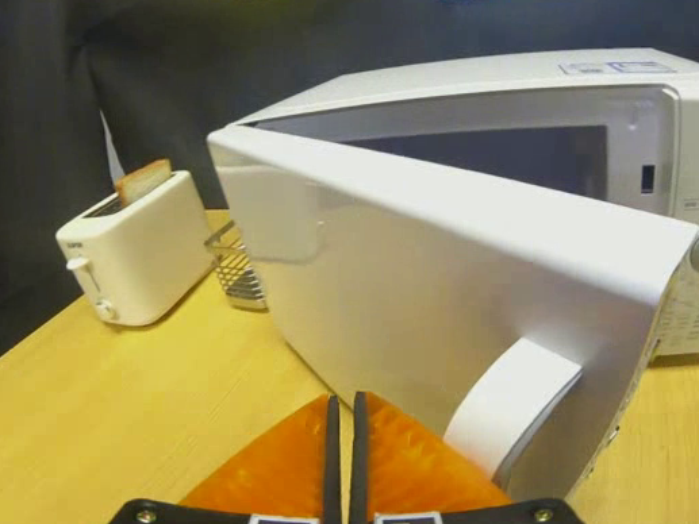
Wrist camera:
Q1. I'd like the distance from the camera to point <25, 114>.
A1. 75.3 centimeters.

Q2. Report the depth value at point <610, 458>.
A2. 23.6 centimeters.

Q3. How far is point <610, 458> located from point <25, 114>?
A3. 117.5 centimeters.

Q4. Measure the straight-line distance from point <468, 436> to point <242, 3>.
A4. 81.1 centimeters.

Q5. depth of point <242, 3>
A5. 63.9 centimeters.

Q6. How distant is point <563, 326> from point <57, 15>?
A6. 121.3 centimeters.

